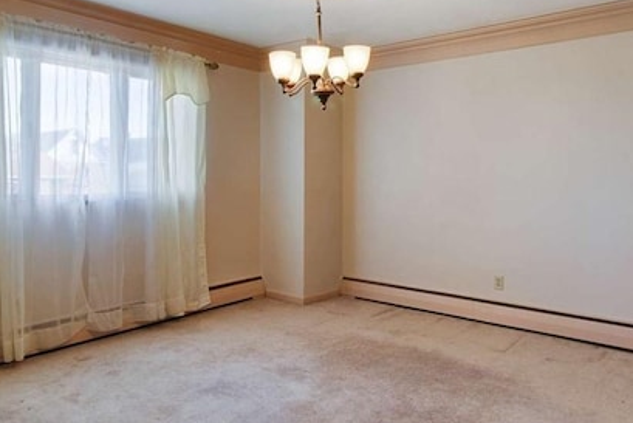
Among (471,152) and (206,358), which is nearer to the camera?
(206,358)

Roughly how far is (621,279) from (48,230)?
417cm

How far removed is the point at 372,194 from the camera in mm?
5173

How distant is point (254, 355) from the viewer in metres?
3.62

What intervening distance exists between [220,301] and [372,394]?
7.59 feet

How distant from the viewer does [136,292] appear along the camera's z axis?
4.23m

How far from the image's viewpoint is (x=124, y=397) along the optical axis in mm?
2959

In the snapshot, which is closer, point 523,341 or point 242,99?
point 523,341

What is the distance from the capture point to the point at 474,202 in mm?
4495

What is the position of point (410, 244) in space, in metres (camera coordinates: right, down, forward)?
(0.92, 0.31, 4.92)

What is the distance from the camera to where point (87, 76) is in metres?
3.76

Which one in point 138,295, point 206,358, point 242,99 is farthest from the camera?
point 242,99

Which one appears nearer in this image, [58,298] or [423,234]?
[58,298]

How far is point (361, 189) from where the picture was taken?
525cm

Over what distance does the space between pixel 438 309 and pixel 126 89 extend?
3.31 meters

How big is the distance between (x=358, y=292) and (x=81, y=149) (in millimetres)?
2962

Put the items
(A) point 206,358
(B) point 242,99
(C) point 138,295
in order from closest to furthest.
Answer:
1. (A) point 206,358
2. (C) point 138,295
3. (B) point 242,99

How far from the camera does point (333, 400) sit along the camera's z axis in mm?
2903

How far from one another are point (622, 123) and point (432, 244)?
6.09 feet

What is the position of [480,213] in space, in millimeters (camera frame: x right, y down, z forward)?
(1446, 8, 4461)

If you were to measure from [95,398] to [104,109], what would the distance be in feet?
6.93

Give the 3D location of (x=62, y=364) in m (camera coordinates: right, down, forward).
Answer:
(-1.68, 1.01, 3.44)

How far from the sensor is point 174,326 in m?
4.30
